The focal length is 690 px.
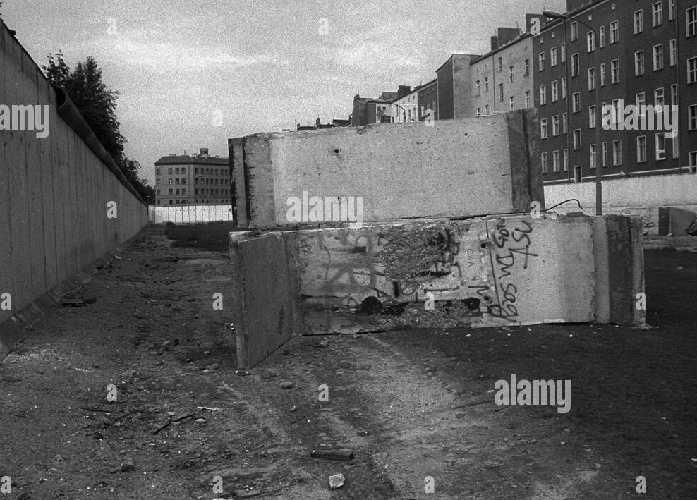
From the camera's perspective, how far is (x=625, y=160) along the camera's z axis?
4794 centimetres

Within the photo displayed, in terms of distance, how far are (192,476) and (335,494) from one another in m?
0.93

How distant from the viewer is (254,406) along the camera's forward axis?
18.4ft

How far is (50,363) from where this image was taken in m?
5.95

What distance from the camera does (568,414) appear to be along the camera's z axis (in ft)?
16.3

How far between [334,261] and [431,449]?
392cm

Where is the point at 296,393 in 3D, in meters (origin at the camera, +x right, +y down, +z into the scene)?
(-0.45, 1.24, 5.93)

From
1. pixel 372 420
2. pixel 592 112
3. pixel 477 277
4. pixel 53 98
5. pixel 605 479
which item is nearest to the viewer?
pixel 605 479

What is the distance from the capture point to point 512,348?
7.09m

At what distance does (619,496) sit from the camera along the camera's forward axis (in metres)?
3.64

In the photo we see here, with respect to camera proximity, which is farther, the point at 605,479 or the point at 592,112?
the point at 592,112

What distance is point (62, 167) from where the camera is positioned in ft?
34.2

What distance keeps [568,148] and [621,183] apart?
1658 cm

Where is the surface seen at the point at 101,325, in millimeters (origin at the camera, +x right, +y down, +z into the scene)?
(-2957, 902, 8154)

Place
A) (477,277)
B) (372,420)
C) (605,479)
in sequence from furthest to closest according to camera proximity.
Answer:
(477,277) > (372,420) > (605,479)

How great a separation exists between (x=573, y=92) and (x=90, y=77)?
3601cm

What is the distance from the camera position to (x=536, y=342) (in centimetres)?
734

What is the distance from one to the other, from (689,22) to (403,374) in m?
43.2

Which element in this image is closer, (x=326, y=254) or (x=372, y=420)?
(x=372, y=420)

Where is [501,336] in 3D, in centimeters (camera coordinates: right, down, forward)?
(168, 96, 768)

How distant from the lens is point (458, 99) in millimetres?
71344

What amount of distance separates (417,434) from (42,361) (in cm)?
335

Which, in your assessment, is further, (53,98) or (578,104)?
(578,104)
